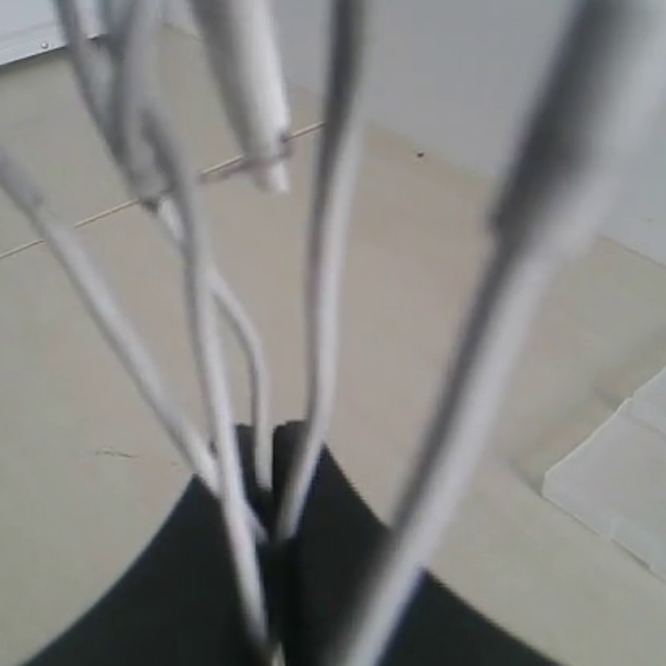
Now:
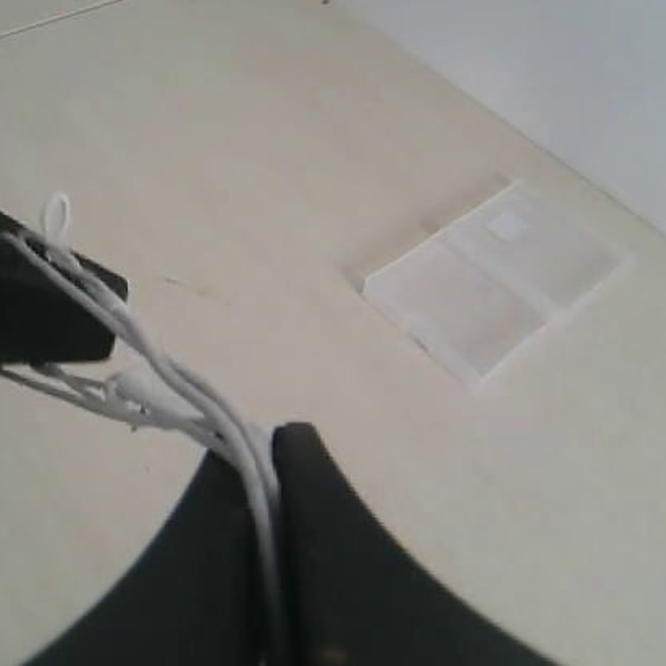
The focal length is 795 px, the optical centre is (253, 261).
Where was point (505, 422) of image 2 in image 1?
out of view
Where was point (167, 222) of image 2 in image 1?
[283, 416]
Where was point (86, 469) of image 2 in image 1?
out of view
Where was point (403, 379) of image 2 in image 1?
[627, 612]
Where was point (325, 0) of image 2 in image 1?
[420, 153]
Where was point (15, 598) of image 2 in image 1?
out of view
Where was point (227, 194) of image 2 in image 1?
[349, 377]
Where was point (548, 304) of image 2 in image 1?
out of view
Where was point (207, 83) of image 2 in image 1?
[307, 251]
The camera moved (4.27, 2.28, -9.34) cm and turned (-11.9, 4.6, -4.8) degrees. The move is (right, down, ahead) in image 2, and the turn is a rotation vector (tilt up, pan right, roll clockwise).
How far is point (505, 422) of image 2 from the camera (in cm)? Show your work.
Same point in image 1: out of view, so can't triangulate
Estimated depth ~ 53.8 cm
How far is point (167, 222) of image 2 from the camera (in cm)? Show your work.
Same point in image 1: (283, 416)
Lens distortion: small
Corrected for the turn = (283, 416) rotated by (11.9, -4.6, 4.8) degrees = (213, 248)
Shift in x = 213 - 167 = 46 px
Pixels from centre = 213 - 253 = -40 px
Depth = (focal length * move right - pixels from centre * move ahead) / shift = (795 * 4.27 - (-40) * (-9.34)) / 46 = (3394.65 - 373.6) / 46 = 3021.05 / 46 = 65.7 cm
